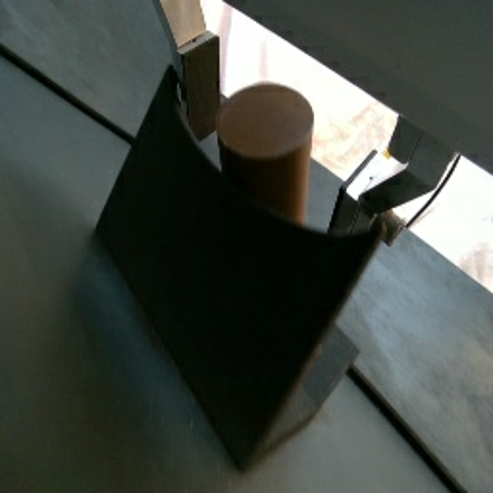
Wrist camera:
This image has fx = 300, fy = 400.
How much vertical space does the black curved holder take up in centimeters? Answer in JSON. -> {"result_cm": 6.5}
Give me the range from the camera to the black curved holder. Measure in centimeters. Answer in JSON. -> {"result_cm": 11.0}
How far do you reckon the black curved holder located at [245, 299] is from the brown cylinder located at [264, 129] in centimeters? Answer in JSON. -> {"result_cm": 5.1}
